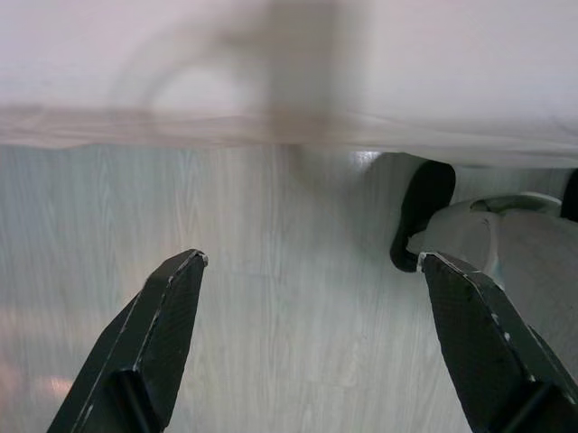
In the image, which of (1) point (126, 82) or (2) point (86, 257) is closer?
(1) point (126, 82)

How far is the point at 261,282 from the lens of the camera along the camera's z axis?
2.211 feet

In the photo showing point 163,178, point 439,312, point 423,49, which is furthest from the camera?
point 163,178

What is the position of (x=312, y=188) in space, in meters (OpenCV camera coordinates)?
(0.037, -0.044, 0.612)

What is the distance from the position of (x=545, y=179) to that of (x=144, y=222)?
0.67m

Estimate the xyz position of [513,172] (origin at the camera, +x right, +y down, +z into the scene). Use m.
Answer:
(0.344, -0.064, 0.562)

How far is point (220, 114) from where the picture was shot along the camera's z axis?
19.0cm

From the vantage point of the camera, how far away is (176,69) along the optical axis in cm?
17.9

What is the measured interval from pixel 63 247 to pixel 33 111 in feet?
2.02

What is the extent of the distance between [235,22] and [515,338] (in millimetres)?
163

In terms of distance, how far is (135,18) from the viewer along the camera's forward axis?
0.573ft

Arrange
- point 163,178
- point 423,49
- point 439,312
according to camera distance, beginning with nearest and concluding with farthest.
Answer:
point 439,312 < point 423,49 < point 163,178

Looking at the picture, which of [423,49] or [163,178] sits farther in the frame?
[163,178]

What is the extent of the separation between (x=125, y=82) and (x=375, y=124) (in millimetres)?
128

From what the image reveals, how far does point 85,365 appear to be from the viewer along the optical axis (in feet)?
0.22

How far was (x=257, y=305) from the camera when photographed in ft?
2.26

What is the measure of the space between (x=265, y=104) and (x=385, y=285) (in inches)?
20.47

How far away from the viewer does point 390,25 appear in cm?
15.6

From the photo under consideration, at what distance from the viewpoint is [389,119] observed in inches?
6.88

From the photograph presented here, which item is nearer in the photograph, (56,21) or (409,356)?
(56,21)

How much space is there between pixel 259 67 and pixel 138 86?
0.211 ft

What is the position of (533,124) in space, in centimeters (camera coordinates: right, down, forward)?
(11.0, -4.1, 16.5)

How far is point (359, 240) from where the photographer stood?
62.3 cm
